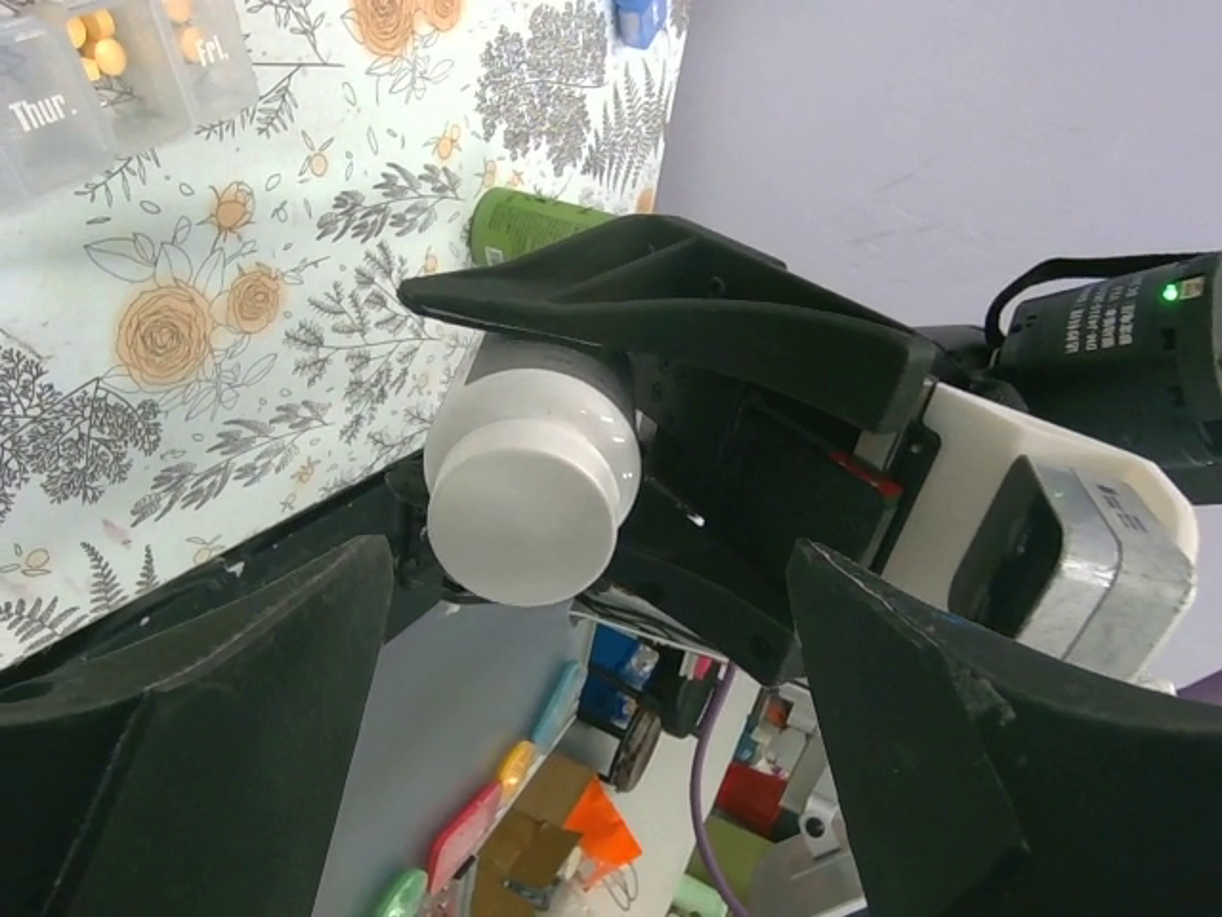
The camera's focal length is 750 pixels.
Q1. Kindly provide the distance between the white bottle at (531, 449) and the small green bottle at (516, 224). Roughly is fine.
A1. 31cm

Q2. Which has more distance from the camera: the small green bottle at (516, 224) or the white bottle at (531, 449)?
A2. the small green bottle

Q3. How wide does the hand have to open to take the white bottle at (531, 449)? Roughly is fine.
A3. 5cm

